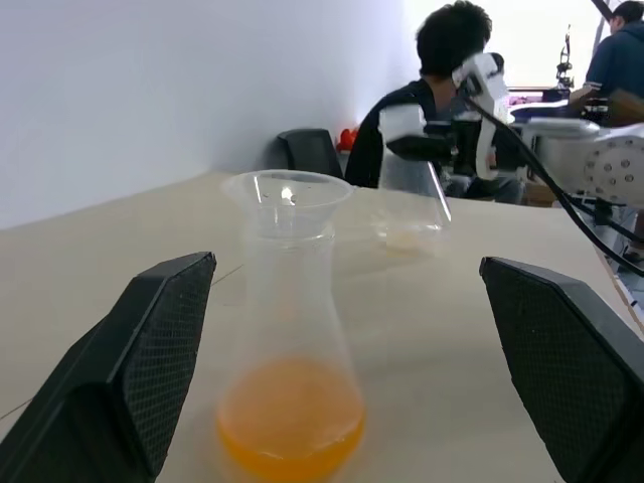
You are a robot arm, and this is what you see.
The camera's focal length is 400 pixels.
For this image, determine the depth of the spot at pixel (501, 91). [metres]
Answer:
0.333
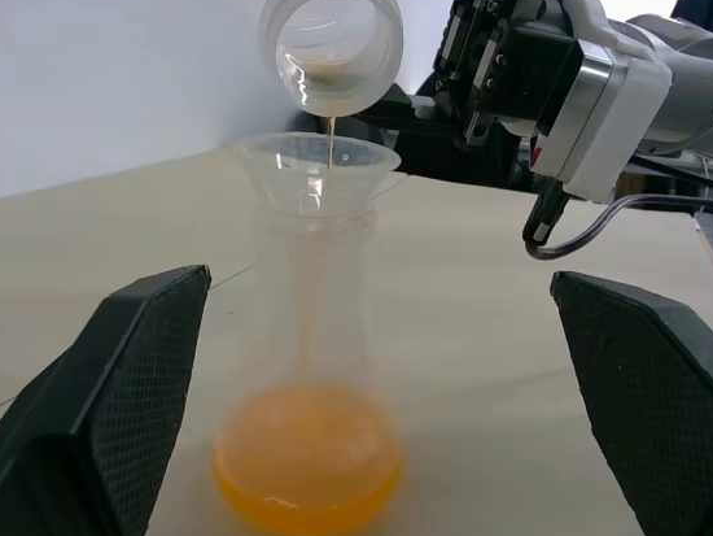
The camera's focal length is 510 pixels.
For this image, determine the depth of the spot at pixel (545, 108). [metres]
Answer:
0.195
